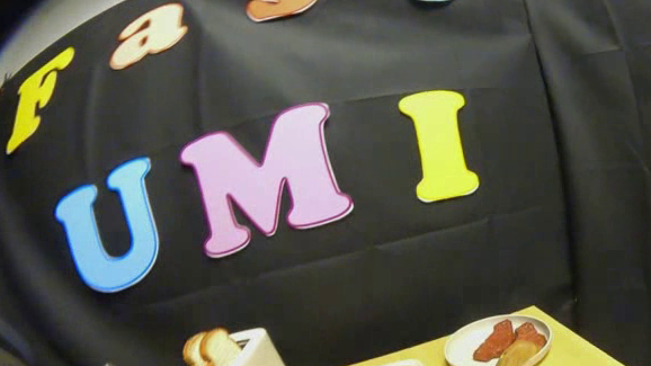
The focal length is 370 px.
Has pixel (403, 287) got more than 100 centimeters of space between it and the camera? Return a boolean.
False
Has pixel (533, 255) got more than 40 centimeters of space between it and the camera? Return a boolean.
True
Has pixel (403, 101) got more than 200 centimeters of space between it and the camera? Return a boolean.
False
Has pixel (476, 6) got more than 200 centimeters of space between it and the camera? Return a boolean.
False
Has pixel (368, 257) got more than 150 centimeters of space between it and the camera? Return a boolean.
False
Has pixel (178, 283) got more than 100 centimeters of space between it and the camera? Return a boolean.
False
